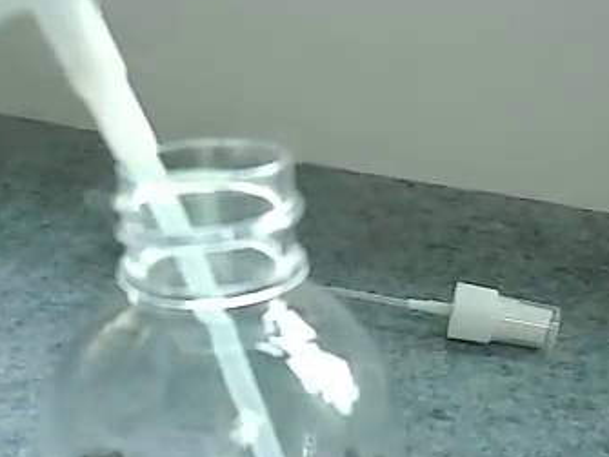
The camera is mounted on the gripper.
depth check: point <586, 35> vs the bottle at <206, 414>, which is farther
Point <586, 35>.
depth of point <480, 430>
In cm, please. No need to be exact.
Somewhere near 30 cm.
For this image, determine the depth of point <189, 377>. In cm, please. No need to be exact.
I'd say 12 cm.
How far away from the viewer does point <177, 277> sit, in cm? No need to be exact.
Roughly 12 cm.
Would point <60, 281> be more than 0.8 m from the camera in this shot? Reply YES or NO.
NO
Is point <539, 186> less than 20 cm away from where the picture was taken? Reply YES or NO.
NO
